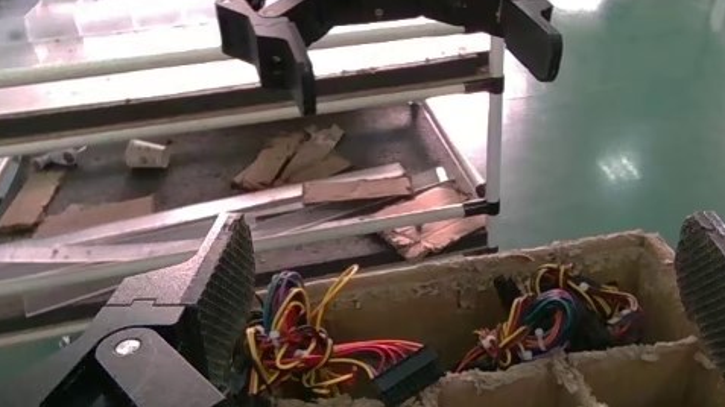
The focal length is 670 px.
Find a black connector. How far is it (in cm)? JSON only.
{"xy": [415, 372], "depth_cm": 39.2}
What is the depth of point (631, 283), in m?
0.487
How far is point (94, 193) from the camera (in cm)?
157.0
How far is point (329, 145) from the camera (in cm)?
165.6
